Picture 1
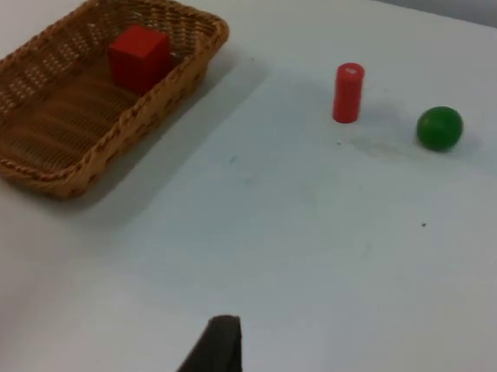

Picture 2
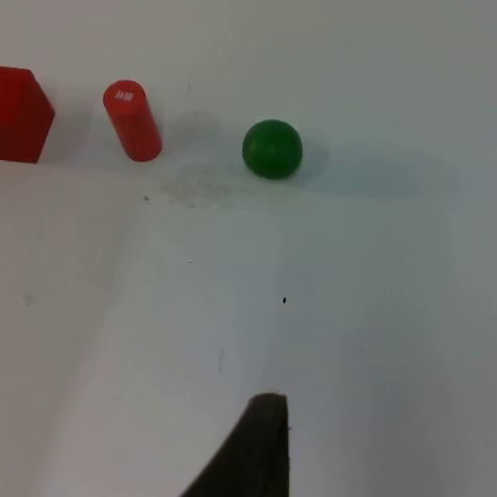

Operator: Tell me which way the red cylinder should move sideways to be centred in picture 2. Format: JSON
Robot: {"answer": "right"}
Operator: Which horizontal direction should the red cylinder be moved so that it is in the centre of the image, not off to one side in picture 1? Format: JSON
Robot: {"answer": "left"}
